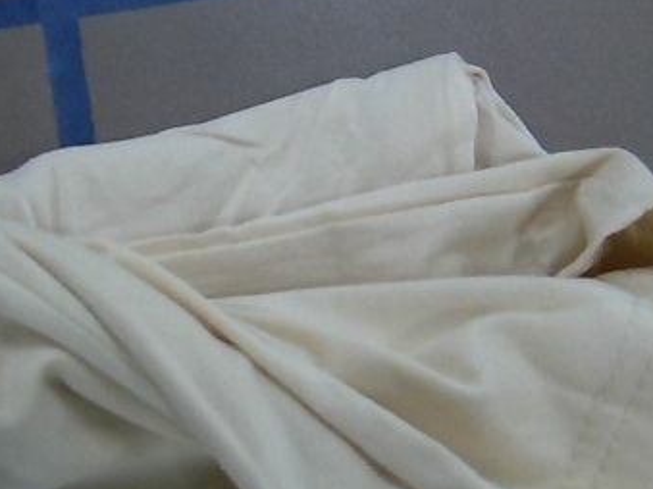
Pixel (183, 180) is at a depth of 0.22 m.
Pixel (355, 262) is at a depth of 0.22 m.
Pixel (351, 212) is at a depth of 0.22 m.
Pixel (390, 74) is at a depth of 0.24 m.
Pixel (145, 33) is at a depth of 0.25 m.
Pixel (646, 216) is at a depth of 0.23 m.
